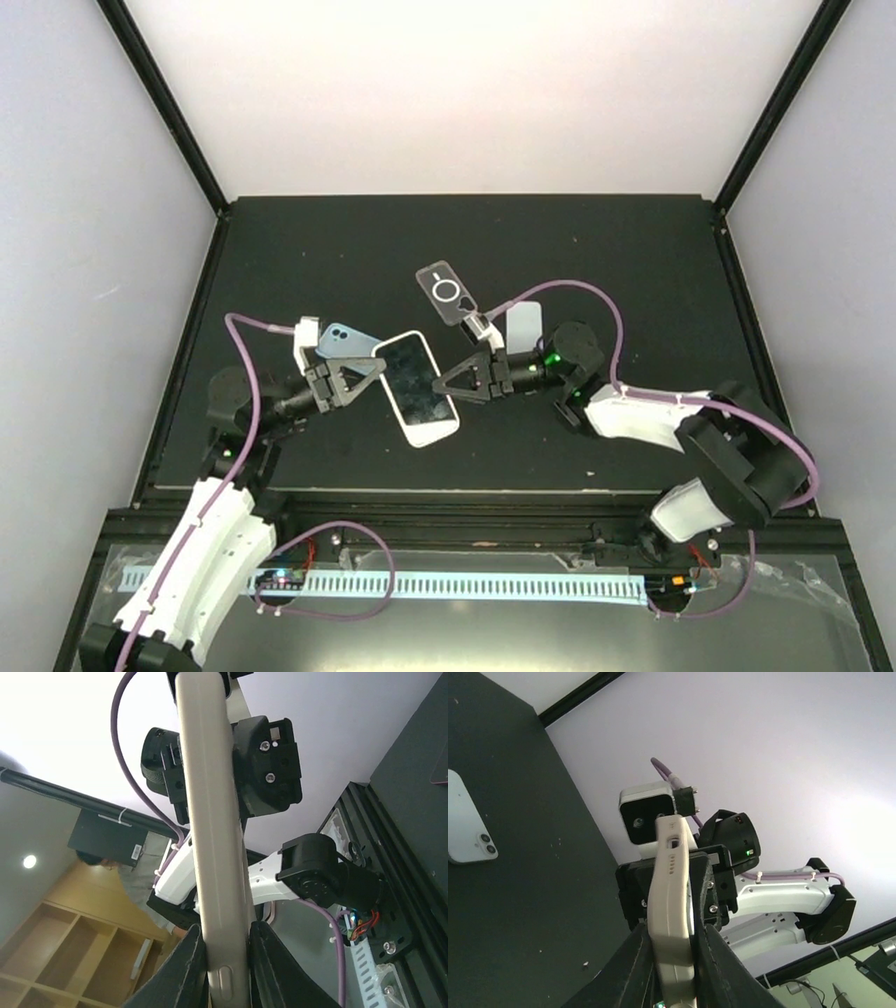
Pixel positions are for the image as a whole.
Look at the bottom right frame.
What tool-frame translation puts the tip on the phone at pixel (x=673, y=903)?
left by 0 millimeters, up by 21 millimeters and back by 9 millimeters
